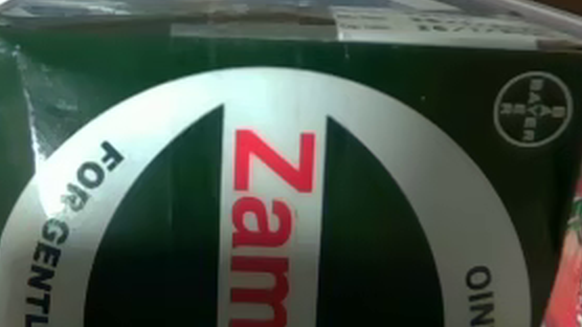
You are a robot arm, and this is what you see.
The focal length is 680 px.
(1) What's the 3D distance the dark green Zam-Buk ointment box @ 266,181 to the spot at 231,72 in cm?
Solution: approx. 1.1 cm
